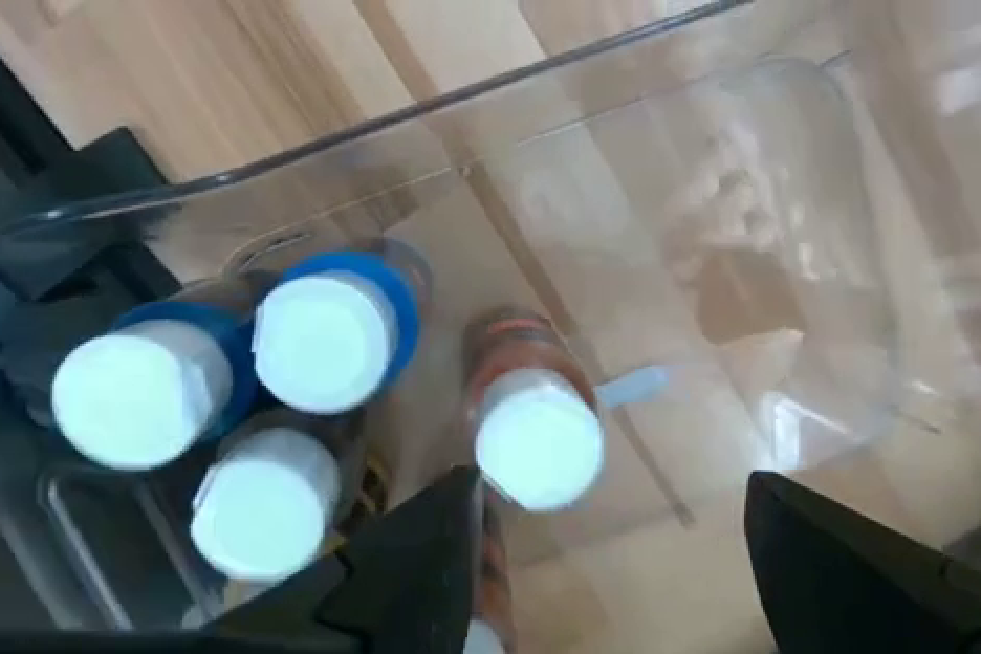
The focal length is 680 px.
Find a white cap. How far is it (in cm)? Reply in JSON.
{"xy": [143, 378], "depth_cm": 12.9}
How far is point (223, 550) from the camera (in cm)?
13.7
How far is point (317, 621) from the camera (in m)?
0.060
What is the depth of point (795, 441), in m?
0.265
